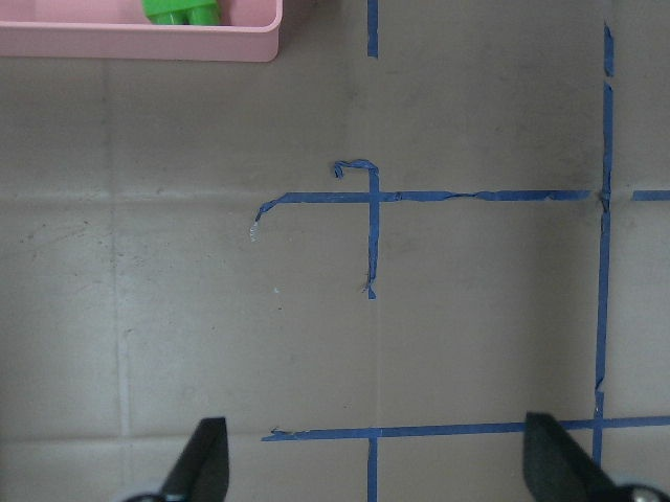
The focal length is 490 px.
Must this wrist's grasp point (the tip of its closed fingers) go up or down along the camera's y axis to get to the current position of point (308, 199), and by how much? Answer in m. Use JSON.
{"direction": "up", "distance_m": 0.109}

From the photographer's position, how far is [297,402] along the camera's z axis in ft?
1.622

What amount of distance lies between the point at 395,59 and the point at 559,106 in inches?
6.72

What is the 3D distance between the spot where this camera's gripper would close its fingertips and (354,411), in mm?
355

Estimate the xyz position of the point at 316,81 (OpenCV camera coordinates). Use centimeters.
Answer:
(-2.0, -16.4, 46.9)

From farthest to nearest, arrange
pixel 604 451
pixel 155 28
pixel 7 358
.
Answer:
pixel 604 451 → pixel 7 358 → pixel 155 28

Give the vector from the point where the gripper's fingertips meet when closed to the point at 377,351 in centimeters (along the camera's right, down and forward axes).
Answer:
(2.9, 4.5, 33.5)

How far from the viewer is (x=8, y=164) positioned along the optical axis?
459 mm

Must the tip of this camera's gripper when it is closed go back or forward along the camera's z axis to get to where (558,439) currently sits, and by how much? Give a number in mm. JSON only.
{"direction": "back", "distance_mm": 34}

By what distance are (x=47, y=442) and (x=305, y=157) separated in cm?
38.3

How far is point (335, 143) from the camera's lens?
47.5 cm

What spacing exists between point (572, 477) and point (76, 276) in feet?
1.548

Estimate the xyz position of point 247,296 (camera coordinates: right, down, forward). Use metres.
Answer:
(-0.089, 0.045, 0.482)

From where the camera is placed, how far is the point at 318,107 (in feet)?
1.545

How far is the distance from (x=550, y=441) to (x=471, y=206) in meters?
0.381

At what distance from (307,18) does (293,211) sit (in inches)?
7.26

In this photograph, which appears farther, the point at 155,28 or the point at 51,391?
the point at 51,391

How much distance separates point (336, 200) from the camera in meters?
0.479

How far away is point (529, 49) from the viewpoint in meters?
0.477

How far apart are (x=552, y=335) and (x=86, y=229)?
0.477 metres

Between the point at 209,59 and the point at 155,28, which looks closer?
the point at 155,28

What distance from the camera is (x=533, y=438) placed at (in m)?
0.138

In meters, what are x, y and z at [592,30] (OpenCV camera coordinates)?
(0.252, -0.218, 0.479)

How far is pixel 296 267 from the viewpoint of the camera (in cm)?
48.3

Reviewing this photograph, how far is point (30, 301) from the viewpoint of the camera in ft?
1.544

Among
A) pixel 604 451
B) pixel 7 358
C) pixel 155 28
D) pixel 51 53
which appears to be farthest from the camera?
pixel 604 451

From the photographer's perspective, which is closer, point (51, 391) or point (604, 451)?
point (51, 391)
